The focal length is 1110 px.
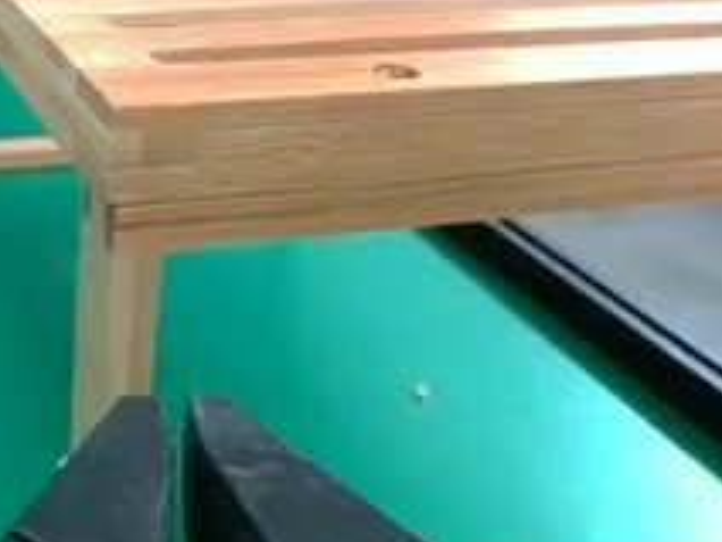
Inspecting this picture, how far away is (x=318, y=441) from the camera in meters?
0.400

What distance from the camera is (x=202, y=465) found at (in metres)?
0.092

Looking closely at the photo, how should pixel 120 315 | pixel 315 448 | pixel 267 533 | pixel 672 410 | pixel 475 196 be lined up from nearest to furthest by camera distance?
pixel 267 533
pixel 120 315
pixel 475 196
pixel 315 448
pixel 672 410

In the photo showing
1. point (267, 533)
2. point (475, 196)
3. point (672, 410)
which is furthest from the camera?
point (672, 410)

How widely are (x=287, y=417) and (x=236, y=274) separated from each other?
113 mm

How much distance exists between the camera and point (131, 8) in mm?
222

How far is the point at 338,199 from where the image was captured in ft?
0.650

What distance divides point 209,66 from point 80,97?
2.4 centimetres

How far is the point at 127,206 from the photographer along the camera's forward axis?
177 mm

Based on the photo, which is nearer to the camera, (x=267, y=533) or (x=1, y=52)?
(x=267, y=533)

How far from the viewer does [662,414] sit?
0.459 meters

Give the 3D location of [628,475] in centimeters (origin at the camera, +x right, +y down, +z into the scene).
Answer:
(8.9, 7.1, 41.8)

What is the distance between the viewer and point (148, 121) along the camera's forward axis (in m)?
0.173

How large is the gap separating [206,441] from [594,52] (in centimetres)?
15.9

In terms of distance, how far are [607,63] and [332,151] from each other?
63mm

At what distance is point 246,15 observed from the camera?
0.740 ft

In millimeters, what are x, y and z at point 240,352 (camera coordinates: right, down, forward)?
(-49, 32, 444)

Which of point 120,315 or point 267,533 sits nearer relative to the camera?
point 267,533

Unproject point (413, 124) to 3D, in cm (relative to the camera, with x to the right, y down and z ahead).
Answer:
(0.8, -2.5, 19.9)

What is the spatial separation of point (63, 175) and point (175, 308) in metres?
0.152

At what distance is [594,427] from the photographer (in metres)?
0.442

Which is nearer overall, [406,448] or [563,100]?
[563,100]

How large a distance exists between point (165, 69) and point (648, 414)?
0.316 metres
